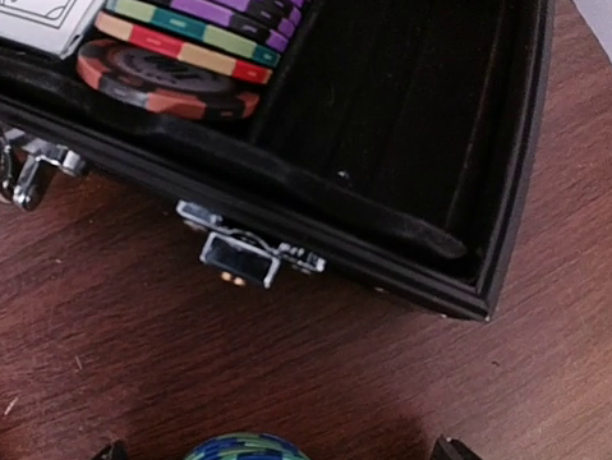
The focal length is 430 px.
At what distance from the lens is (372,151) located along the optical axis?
10.4cm

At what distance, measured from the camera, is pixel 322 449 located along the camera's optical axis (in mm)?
97

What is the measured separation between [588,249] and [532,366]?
4.0 centimetres

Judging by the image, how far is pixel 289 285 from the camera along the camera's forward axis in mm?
103

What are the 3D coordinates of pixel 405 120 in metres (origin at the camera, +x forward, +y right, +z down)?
(0.105, 0.025, -0.027)

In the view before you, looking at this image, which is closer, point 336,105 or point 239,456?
point 239,456

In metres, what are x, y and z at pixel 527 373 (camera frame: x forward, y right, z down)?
(0.105, 0.062, 0.039)

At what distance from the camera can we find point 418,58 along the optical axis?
4.27 inches

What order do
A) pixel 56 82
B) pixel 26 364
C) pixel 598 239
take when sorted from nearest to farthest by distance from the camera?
pixel 56 82 → pixel 26 364 → pixel 598 239

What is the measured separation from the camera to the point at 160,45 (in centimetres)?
6.7

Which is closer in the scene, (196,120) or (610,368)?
(196,120)

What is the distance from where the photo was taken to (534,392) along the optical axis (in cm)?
10.4

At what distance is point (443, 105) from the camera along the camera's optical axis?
104 millimetres

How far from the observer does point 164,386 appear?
0.314ft

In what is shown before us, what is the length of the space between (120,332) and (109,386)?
14 millimetres

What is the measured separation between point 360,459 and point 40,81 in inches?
4.30

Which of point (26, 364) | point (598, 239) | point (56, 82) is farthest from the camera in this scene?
point (598, 239)

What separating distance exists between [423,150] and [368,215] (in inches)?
1.53

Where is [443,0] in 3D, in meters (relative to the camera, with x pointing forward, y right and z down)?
(0.113, 0.042, -0.068)

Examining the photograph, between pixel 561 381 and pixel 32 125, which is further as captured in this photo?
pixel 561 381

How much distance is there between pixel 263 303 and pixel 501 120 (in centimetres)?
6.9

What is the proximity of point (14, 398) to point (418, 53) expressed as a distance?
5.61 inches

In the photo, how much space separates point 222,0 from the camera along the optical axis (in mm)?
71
